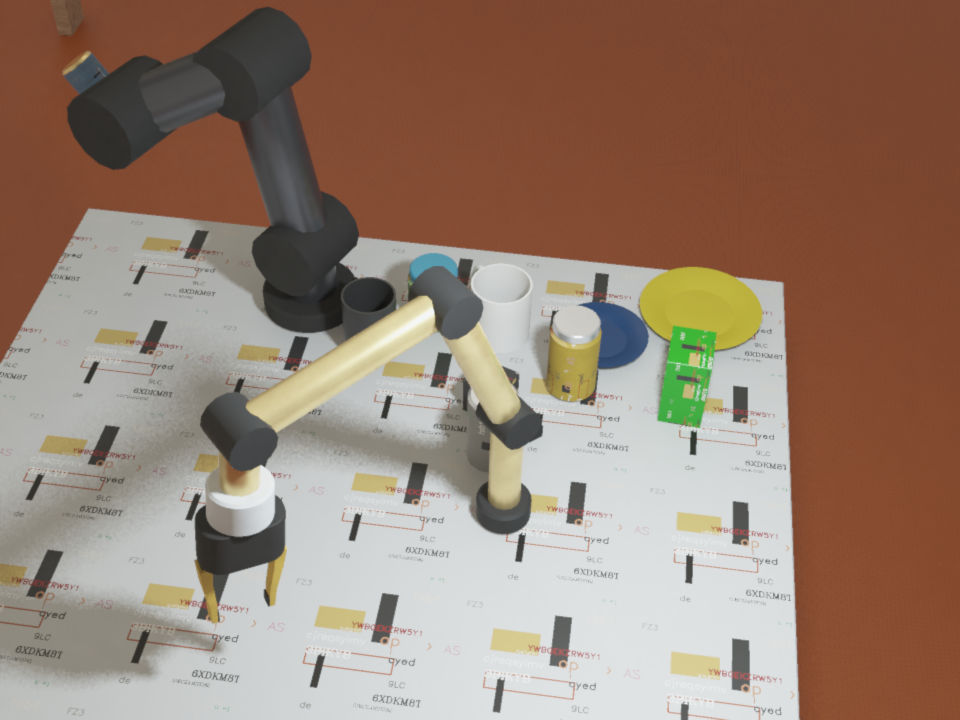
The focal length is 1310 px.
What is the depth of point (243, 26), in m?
1.694
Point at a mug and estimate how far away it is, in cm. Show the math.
Position in the image: (504, 317)
Opposite edges: (502, 264), (502, 352)
Size in the image = 352 - 264 = 88 px
Actual size: about 12.9 cm
Distance = focal length * actual size / size in the image = 1310 * 12.9 / 88 = 192.0 cm
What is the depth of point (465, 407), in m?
1.829
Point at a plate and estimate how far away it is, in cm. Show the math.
Position in the image: (701, 305)
Opposite edges: (641, 295), (761, 318)
Size in the image = sqrt((761 - 641)^2 + (318 - 295)^2) = 122 px
Actual size: about 18.2 cm
Distance = focal length * actual size / size in the image = 1310 * 18.2 / 122 = 195.4 cm
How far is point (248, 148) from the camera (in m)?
1.779
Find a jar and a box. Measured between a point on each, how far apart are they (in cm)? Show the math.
Jar: pixel (573, 353), depth: about 177.7 cm
Box: pixel (687, 376), depth: about 175.6 cm
Gap across the image: about 15.4 cm
Depth gap = 177.7 - 175.6 = 2.1 cm
Distance = sqrt(gap across the image^2 + depth gap^2) = sqrt(15.4^2 + 2.1^2) = 15.5 cm
